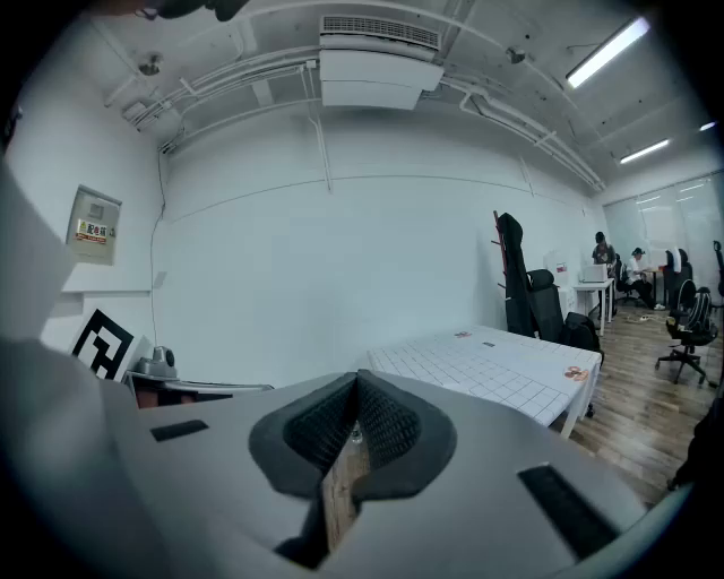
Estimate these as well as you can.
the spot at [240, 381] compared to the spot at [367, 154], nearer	the spot at [240, 381]
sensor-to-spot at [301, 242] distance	1221 mm
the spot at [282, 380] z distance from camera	1163 mm
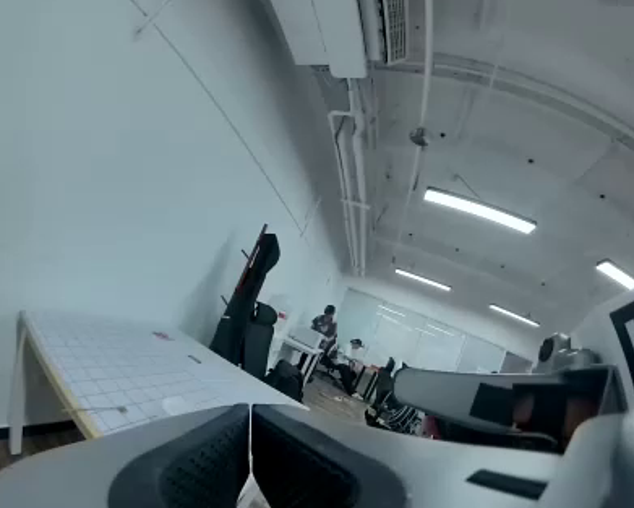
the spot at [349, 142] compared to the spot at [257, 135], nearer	the spot at [257, 135]
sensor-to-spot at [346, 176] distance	2739 mm
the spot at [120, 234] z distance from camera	910 mm
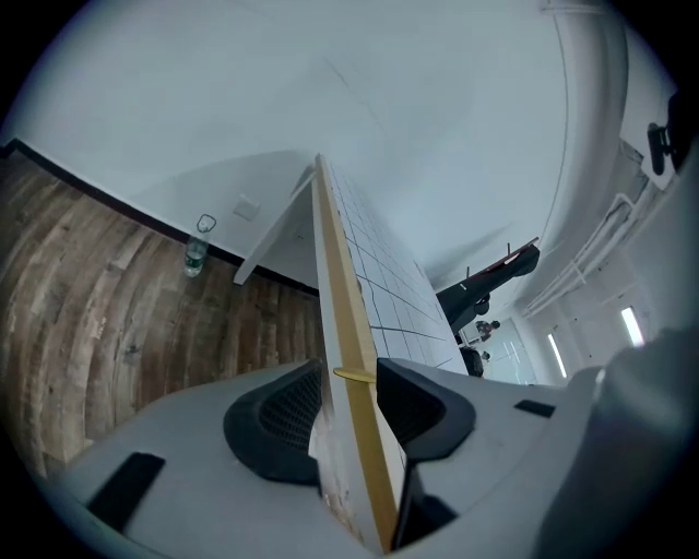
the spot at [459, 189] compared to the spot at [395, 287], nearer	the spot at [395, 287]
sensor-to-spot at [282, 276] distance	966 mm
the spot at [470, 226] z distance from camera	915 mm
